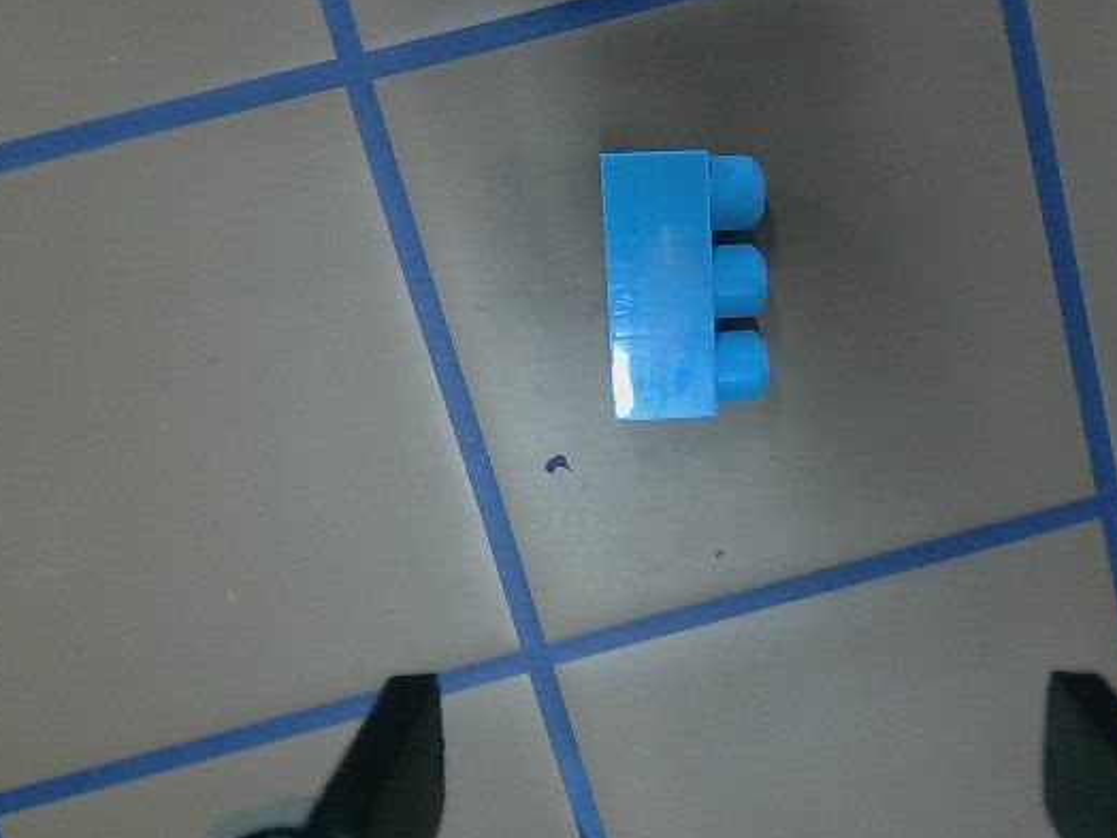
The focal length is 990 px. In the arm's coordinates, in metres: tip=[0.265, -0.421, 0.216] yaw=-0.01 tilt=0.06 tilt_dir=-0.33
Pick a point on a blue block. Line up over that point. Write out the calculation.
Blue block: pixel (670, 280)
Where the gripper would land: (681, 427)
Gap right in the picture ≈ -0.003 m
Gap up in the picture ≈ 0.053 m
Picture right, in the arm's axes = (cos(yaw), sin(yaw)) = (cos(-0.01), sin(-0.01)) = (1.000, -0.010)
Picture up, in the arm's axes = (-sin(yaw), cos(yaw)) = (0.010, 1.000)
Move = gap right × picture right + gap up × picture up = -0.003 × (1.000, -0.010) + 0.053 × (0.010, 1.000) = (-0.002, 0.053) m
Goal = tip + move = (0.265, -0.421) + (-0.002, 0.053) = (0.263, -0.368) m
Length of the move = √((-0.002)² + 0.053²) = 0.053 m
Lined up to begin with (within 0.02 m)? 0.053 ≥ 0.02, so no
